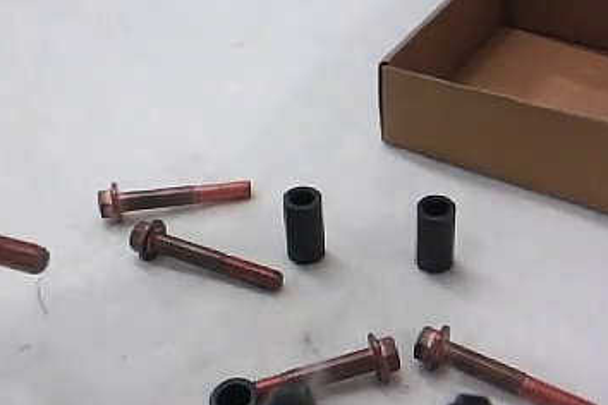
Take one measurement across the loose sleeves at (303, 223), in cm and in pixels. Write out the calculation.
Real span ≈ 3.5 cm
Edges: (301, 186), (306, 264)
Apparent span = √((306 - 301)² + (264 - 186)²) = 78 px
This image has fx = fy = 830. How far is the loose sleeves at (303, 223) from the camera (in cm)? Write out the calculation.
Depth = focal length · real span / apparent span = 830 · 3.5 / 78 = 37.2 cm
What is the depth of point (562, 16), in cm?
51.1
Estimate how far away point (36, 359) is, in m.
0.338
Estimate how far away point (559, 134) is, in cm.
39.1
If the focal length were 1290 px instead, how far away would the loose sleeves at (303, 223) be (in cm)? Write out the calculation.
Depth = focal length · real span / apparent span = 1290 · 3.5 / 78 = 57.9 cm
